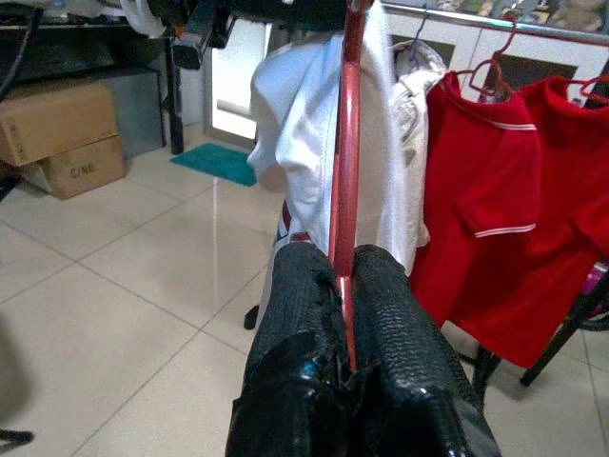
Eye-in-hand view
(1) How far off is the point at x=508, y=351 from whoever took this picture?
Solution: Looks like 854 mm.
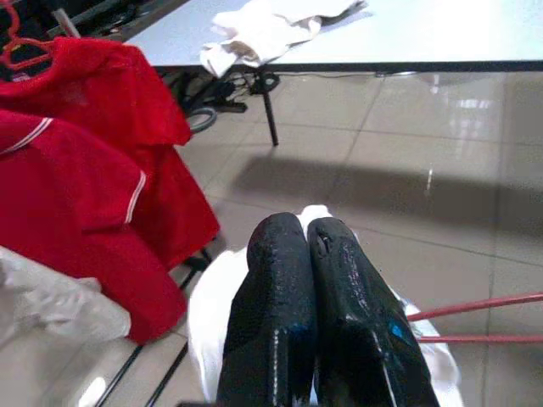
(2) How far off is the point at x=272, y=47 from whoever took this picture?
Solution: Looks like 586 mm.
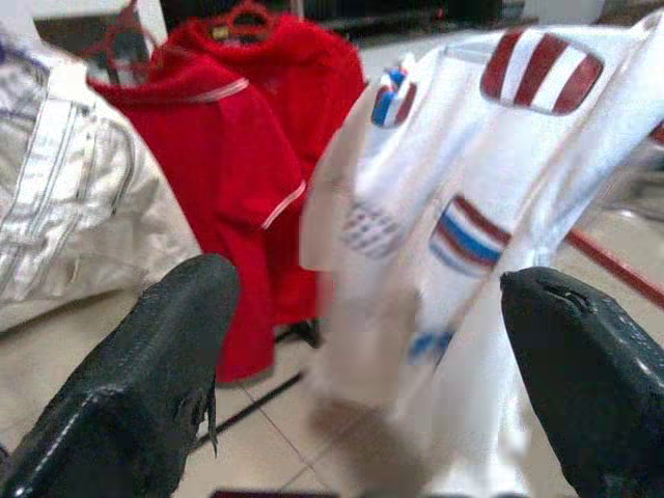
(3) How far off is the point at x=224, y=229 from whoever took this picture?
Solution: Looks like 670 mm.
